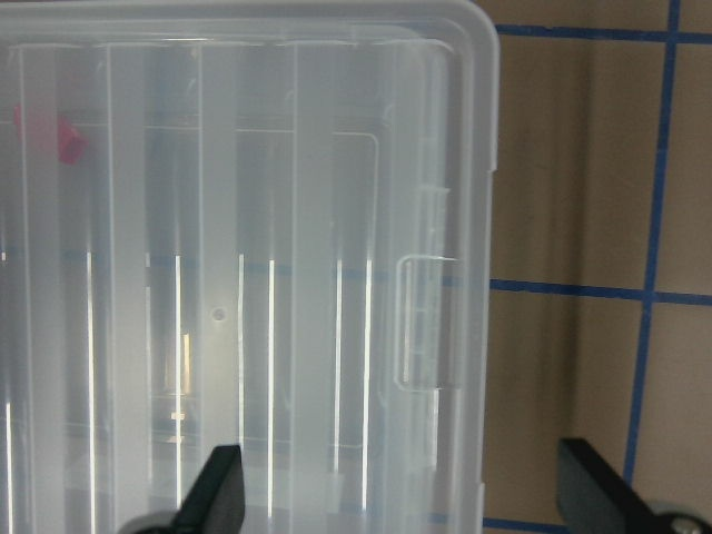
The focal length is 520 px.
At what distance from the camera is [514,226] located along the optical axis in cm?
48.6

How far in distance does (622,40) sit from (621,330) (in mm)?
267

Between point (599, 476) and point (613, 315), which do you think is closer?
point (599, 476)

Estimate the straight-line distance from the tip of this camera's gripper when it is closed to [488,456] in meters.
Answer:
0.384

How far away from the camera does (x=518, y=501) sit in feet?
1.658

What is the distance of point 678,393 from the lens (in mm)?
488

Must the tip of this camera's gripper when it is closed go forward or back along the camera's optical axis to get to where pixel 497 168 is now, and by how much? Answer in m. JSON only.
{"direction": "forward", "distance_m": 0.323}

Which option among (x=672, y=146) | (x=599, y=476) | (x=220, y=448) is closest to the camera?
(x=599, y=476)

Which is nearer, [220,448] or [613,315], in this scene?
[220,448]

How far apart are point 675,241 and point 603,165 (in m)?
0.098

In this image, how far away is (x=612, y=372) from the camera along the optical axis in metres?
0.491

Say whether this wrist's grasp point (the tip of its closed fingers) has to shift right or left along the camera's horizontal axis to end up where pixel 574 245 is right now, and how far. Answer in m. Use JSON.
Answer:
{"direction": "right", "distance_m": 0.190}

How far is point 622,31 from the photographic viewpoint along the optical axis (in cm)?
46.7

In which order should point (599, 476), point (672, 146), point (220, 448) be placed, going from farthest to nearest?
point (672, 146) > point (220, 448) > point (599, 476)

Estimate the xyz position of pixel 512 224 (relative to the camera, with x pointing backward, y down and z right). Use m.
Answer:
(-0.486, -0.040, 0.145)

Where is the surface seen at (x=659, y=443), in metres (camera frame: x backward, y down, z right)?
(-0.493, 0.169, 0.288)

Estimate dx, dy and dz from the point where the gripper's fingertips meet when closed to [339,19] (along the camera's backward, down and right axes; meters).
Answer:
(-0.149, -0.206, -0.023)

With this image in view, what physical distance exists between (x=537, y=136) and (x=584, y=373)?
0.228 metres

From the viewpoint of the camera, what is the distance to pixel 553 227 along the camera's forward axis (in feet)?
1.588

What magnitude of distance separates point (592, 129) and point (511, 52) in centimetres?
10.3

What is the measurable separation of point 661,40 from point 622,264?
0.673 ft

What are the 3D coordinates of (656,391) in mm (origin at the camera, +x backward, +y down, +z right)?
(-489, 118, 283)

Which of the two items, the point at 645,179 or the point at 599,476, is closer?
the point at 599,476

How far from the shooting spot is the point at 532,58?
47.4 cm

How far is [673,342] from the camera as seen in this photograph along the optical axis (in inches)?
19.10

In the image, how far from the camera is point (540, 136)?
47.9 centimetres

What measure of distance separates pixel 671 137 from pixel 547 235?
14.1cm
